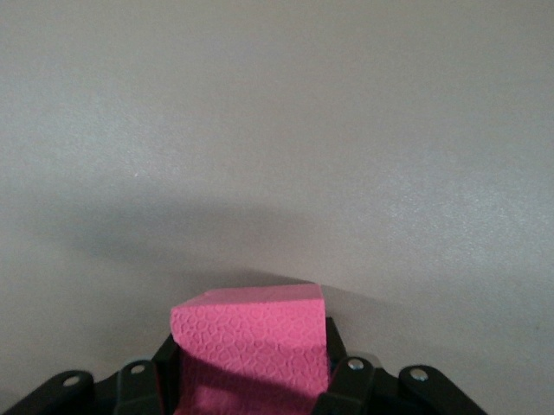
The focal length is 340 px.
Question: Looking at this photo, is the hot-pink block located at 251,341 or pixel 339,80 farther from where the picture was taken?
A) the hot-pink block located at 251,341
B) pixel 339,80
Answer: B) pixel 339,80

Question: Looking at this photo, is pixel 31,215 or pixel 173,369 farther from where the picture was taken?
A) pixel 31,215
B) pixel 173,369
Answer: A) pixel 31,215

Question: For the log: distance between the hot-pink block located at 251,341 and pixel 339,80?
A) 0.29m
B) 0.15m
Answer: B) 0.15m

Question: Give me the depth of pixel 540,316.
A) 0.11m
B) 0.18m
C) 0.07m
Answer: B) 0.18m

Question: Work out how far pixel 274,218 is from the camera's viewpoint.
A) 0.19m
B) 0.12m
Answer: A) 0.19m

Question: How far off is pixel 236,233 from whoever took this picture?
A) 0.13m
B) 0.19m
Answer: B) 0.19m

